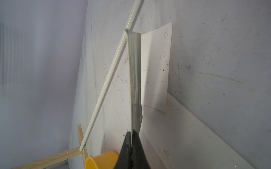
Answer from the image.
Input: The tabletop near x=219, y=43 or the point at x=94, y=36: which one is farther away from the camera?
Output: point at x=94, y=36
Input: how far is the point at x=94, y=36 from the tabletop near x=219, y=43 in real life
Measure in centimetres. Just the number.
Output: 44.6
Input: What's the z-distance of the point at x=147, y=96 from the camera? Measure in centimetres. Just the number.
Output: 19.0
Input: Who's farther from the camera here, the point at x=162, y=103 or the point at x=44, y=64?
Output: point at x=44, y=64
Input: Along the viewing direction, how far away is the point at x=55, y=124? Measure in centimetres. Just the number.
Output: 57.6
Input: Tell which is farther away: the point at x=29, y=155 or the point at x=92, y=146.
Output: point at x=29, y=155
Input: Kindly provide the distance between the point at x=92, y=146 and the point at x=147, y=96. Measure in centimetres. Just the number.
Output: 33.2
